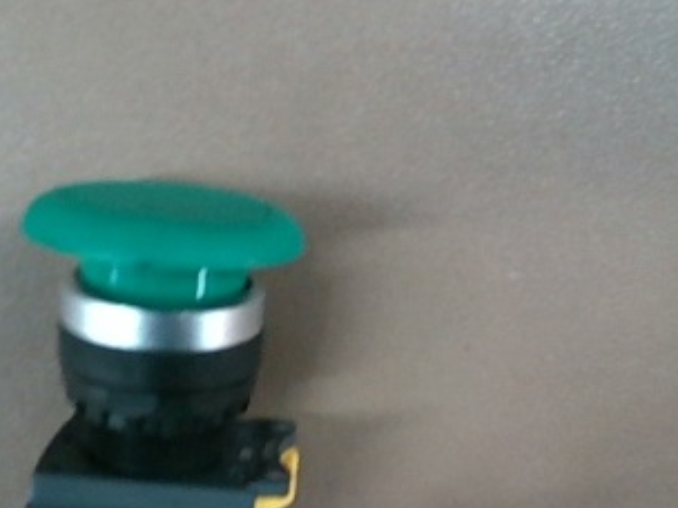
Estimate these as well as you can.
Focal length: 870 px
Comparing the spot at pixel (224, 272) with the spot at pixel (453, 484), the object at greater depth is the spot at pixel (453, 484).
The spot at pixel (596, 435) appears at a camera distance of 149 mm.
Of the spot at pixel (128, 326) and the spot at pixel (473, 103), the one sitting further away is the spot at pixel (473, 103).
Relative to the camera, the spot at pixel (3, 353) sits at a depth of 145 mm.
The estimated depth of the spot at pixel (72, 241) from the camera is 118 mm.
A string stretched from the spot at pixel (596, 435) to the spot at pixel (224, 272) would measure 73 mm.
